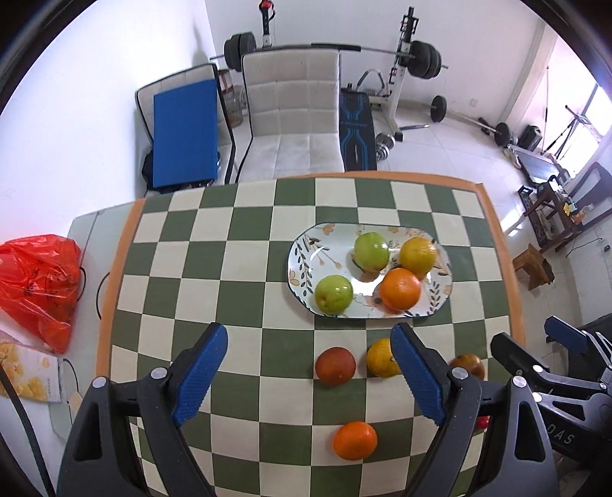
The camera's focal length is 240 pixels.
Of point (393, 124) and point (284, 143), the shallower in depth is point (284, 143).
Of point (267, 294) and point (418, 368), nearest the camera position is point (418, 368).
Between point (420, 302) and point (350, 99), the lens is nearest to point (420, 302).
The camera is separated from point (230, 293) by 374 mm.
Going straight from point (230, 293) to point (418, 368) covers 340 mm.
